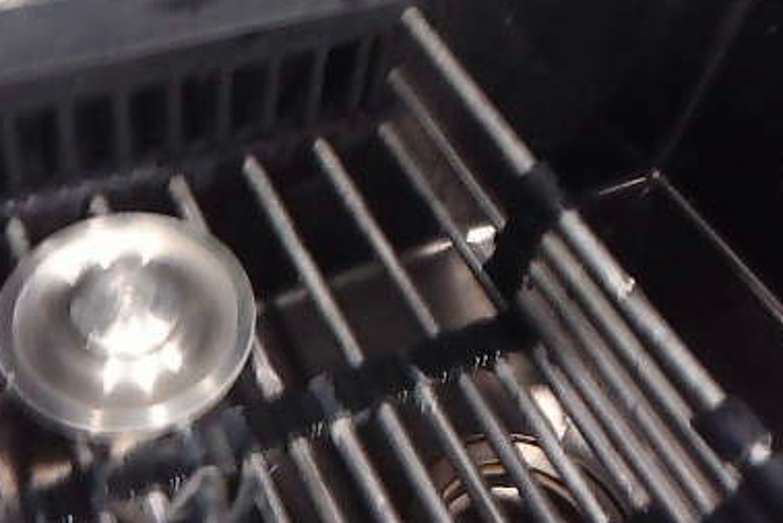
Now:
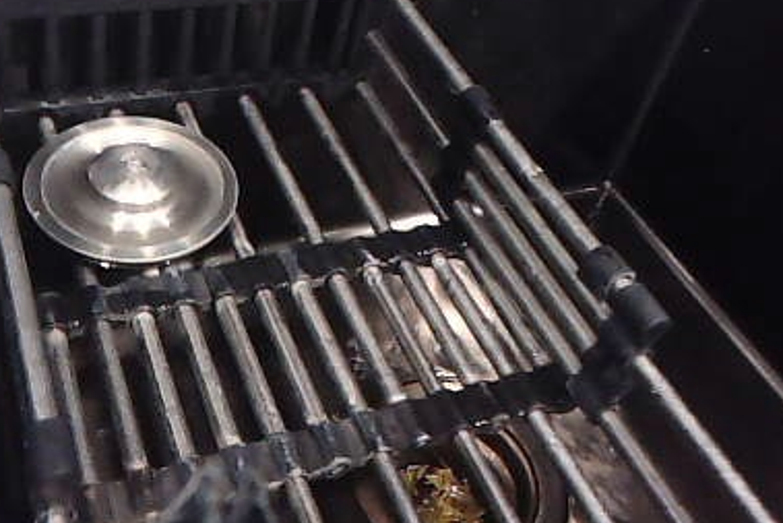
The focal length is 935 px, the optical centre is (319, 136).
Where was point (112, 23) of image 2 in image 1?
[82, 107]
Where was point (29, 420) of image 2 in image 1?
out of view
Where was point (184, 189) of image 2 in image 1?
[192, 312]
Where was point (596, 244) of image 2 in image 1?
[719, 396]
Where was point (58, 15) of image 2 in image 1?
[14, 111]
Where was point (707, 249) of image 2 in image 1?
[775, 250]
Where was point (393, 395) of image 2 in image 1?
out of view
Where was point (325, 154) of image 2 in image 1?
[349, 221]
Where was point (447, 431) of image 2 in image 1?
out of view
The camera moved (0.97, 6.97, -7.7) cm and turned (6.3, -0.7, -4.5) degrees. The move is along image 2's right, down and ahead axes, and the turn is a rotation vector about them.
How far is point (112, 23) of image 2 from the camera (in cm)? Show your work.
Match in image 1: (82, 107)
Lens distortion: small
Corrected for the turn = (82, 107) rotated by (-6.3, 0.7, 4.5) degrees = (93, 192)
Shift in y = 192 - 23 = 169 px
Pixels from centre = 192 - 136 = 56 px
Depth = (focal length * move down - pixels from centre * move ahead) / shift = (935 * 6.97 - 56 * (-7.7)) / 169 = (6516.95 - (-431.2)) / 169 = 6948.15 / 169 = 41.1 cm
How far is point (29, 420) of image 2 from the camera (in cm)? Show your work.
Match in image 1: out of view, so can't triangulate
Depth ≈ 24.1 cm
